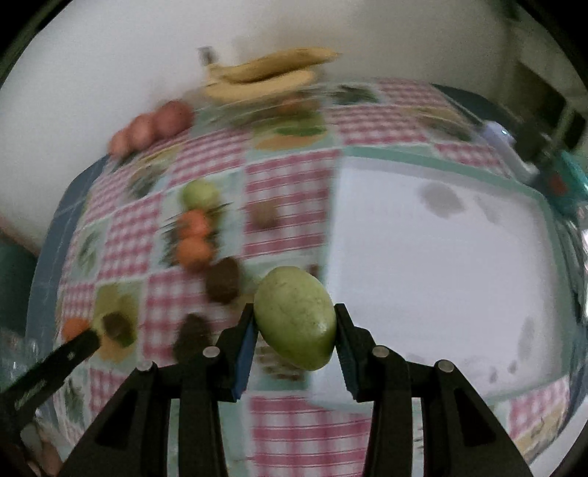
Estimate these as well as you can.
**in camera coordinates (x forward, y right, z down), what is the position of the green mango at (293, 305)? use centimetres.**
(9.5, 0.0, 2.3)

